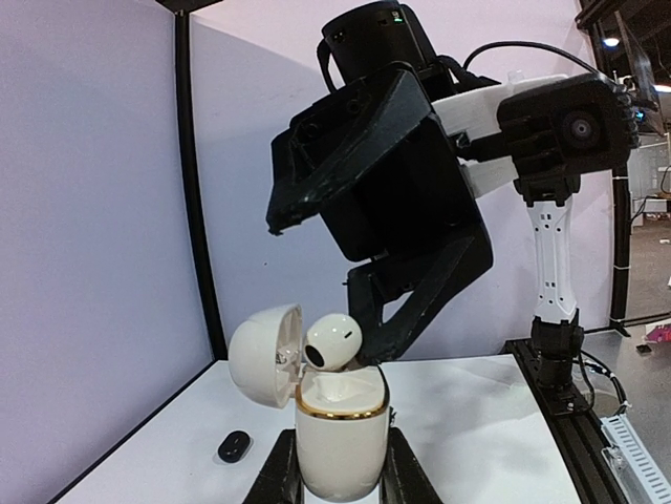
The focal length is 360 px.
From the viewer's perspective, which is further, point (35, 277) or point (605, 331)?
point (605, 331)

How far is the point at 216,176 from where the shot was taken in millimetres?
827

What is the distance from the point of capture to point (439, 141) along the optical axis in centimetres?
13.5

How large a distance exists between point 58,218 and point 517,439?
30.94 inches

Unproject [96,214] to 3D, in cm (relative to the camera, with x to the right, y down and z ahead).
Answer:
(-41.6, -7.0, 55.5)

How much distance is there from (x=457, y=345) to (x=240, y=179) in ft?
2.085

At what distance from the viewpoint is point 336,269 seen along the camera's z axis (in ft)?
2.648

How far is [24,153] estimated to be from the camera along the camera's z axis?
396 millimetres

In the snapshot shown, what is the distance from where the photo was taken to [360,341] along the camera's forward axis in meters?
0.099

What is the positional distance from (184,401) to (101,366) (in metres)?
0.195

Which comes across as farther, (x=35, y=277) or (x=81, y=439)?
(x=81, y=439)

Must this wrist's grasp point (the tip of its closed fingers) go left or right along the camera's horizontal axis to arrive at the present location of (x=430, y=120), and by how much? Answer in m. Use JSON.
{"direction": "right", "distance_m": 0.038}

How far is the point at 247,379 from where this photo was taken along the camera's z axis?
74mm

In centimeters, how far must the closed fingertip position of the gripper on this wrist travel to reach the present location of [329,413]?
2.9

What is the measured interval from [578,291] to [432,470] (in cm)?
55.6

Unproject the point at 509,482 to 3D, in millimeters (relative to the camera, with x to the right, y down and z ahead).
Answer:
(228, 287, 349)

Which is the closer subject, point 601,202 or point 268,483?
point 268,483

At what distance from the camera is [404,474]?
6.8cm

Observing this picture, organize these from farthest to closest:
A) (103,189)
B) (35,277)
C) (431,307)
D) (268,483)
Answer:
1. (103,189)
2. (35,277)
3. (431,307)
4. (268,483)

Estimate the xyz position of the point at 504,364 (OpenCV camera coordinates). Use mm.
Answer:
(357, 224, 642)

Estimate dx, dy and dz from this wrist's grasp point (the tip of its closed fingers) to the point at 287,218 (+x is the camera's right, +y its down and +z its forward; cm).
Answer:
(-1.2, -6.3, -0.4)

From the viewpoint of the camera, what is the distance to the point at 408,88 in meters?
0.124

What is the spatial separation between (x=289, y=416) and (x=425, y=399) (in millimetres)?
240

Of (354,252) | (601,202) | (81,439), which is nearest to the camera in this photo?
(354,252)

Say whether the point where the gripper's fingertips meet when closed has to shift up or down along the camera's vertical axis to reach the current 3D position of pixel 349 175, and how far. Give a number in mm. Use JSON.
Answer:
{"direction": "up", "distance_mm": 75}

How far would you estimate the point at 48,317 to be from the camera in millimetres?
440

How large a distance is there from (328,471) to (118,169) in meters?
0.707
